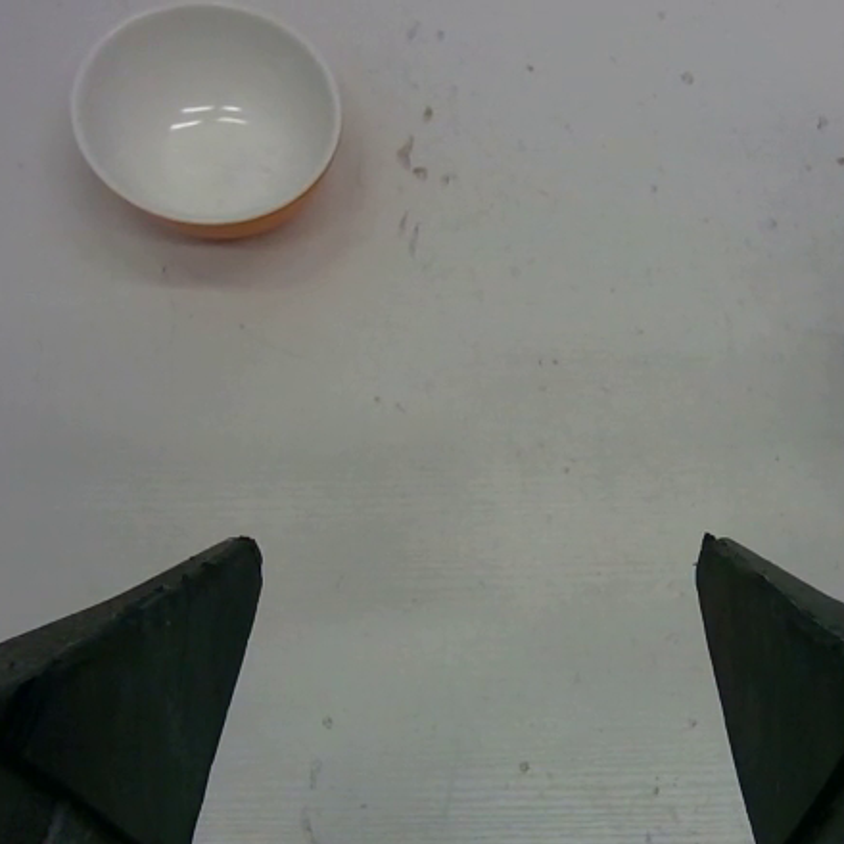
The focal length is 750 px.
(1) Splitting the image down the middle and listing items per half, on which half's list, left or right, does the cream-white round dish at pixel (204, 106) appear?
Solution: left
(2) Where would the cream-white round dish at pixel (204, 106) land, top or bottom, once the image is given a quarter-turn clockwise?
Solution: top
